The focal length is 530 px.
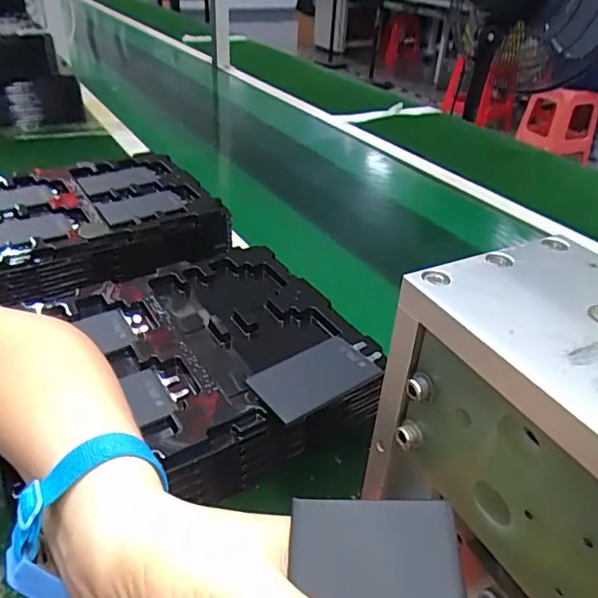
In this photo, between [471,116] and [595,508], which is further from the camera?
[471,116]

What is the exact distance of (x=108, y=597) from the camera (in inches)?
6.70

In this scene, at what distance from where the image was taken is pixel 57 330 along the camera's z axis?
32.1 cm

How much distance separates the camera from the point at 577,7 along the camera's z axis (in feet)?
3.61

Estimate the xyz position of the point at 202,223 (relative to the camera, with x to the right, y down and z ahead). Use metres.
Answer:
(-0.107, -0.084, 0.586)

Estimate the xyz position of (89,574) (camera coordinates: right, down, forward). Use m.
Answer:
(-0.069, 0.091, 0.176)

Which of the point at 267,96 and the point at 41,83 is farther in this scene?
the point at 267,96

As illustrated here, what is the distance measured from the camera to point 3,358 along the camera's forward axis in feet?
0.98

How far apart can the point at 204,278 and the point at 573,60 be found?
1.14 m

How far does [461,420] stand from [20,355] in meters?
0.24

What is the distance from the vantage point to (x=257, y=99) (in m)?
1.47

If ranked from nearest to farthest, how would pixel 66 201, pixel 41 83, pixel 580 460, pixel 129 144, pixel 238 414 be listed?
pixel 580 460
pixel 238 414
pixel 66 201
pixel 129 144
pixel 41 83

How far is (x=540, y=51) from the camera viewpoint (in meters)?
1.28

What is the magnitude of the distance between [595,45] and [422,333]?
131.3 centimetres

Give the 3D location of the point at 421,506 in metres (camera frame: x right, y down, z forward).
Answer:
(0.041, 0.070, 0.179)

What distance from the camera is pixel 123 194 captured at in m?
0.64

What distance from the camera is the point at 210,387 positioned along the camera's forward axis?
387mm

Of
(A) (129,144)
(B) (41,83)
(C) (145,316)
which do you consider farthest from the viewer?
(B) (41,83)

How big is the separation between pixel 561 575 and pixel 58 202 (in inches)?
24.54

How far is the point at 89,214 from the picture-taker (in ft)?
1.93

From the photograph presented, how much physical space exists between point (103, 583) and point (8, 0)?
5.281 feet

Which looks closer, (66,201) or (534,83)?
(66,201)
